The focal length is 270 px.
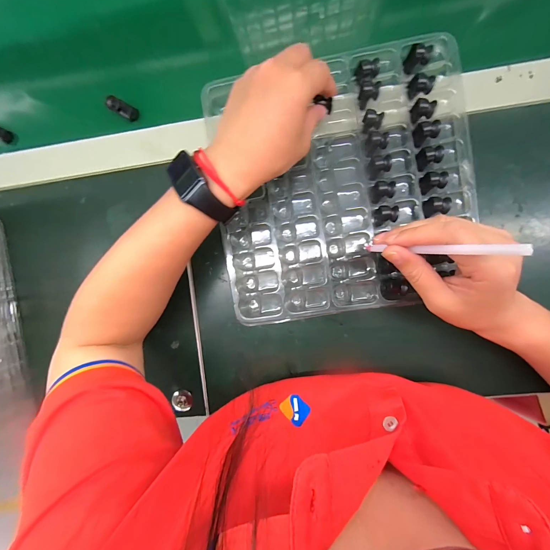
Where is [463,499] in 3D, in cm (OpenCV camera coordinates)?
(10.6, 12.6, 14.5)

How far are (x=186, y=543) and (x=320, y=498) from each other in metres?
0.073

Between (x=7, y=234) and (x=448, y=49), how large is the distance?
0.531m

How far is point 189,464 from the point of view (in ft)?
0.596

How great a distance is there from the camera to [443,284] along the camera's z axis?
199 mm

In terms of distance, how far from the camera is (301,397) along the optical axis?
0.792 ft

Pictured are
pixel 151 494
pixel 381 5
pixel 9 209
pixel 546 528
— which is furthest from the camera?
pixel 381 5

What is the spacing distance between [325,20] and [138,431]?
1.978 ft

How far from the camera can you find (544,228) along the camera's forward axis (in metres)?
0.270

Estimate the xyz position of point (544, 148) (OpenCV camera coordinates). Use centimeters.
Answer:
(28.4, -13.2, 27.4)

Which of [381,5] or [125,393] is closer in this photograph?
[125,393]

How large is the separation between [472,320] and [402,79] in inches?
9.60

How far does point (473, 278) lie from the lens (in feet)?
0.589

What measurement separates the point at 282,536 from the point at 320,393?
122 millimetres

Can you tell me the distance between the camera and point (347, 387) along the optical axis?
0.251 meters

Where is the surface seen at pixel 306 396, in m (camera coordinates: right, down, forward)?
(0.029, 0.110, 0.243)

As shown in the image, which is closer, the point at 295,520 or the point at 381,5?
the point at 295,520

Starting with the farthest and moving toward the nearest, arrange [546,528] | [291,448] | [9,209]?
[9,209] → [291,448] → [546,528]

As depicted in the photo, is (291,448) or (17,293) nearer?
(291,448)

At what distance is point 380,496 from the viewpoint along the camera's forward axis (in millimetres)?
172

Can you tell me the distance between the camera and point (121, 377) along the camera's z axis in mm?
221

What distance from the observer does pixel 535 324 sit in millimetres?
213

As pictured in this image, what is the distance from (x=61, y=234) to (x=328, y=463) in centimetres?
43.3
